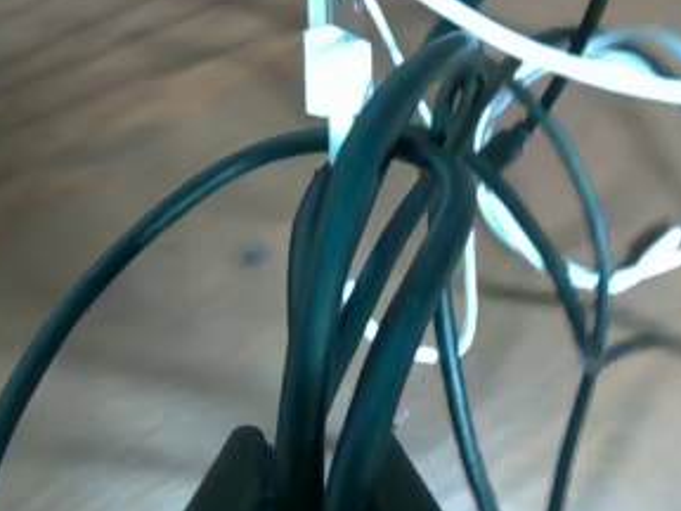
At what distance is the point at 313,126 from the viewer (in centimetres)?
27.7

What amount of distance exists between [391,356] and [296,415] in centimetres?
1.3

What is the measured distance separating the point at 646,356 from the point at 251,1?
0.199m

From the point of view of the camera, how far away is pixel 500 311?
28.2cm

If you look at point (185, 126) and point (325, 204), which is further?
point (185, 126)

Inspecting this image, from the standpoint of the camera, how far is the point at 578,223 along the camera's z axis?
0.971ft

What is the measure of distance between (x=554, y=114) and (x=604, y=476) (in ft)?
0.446

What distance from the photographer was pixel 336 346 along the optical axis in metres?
0.098

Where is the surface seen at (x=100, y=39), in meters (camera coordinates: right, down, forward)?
(-0.085, -0.077, 0.266)

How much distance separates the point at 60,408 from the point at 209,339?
5.1cm

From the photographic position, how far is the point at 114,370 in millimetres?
247

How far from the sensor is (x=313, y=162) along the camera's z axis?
0.902 feet

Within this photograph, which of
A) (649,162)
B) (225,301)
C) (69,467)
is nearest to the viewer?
(69,467)

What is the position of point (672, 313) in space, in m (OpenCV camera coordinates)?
(0.127, 0.022, 0.298)

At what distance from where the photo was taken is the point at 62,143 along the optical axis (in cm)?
25.6

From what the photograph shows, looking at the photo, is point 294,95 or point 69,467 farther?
point 294,95

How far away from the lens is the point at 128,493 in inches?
9.50

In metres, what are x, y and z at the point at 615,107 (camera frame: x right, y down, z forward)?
(0.112, -0.060, 0.310)

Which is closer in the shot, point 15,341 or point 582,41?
point 15,341

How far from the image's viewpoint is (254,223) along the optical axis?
0.266 m

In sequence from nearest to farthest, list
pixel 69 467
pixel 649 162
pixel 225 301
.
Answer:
pixel 69 467, pixel 225 301, pixel 649 162

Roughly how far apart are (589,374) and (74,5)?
9.01 inches

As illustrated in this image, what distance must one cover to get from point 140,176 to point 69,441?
0.088 meters
